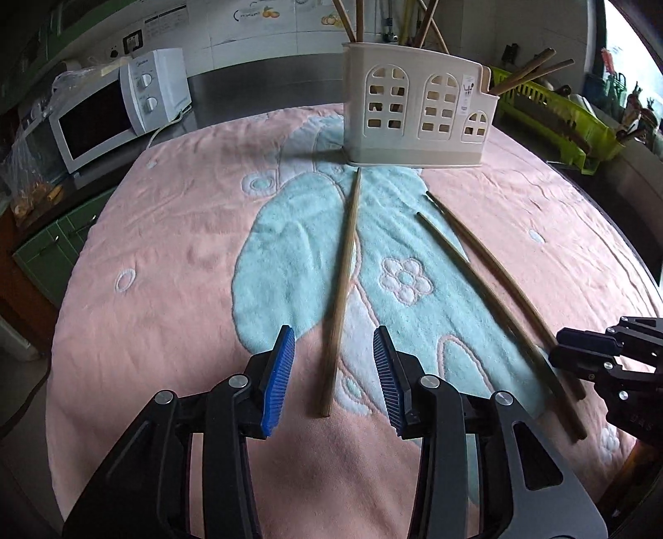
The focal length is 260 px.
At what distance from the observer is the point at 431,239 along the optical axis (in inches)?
7.86

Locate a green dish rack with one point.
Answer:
(555, 116)

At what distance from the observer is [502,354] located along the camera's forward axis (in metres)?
0.134

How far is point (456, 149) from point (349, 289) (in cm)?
23.5

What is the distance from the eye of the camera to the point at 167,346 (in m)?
0.137

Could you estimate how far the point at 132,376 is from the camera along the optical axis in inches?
4.70

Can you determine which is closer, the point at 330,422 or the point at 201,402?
the point at 201,402

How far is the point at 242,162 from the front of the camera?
0.951 ft

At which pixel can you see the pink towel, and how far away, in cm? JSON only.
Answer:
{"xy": [165, 248], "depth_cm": 19.4}

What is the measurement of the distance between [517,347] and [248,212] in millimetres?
244

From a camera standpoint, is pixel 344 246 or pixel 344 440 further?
pixel 344 246

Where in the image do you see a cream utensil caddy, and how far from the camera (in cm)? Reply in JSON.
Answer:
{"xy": [419, 111], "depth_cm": 22.5}

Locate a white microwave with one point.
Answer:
(116, 111)

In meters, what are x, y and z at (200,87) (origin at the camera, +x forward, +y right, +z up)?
(0.697, -0.510, 0.691)

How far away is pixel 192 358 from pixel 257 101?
69.4 cm

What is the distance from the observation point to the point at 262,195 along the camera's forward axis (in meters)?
0.238

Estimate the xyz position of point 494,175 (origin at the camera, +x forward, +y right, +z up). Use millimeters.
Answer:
(277, 215, 124)

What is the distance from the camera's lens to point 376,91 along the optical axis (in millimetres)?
209

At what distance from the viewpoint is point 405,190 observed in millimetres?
245

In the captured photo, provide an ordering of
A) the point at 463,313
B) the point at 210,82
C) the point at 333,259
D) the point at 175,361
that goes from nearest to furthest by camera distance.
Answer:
the point at 175,361
the point at 463,313
the point at 333,259
the point at 210,82

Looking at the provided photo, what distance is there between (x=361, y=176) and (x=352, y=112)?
71mm
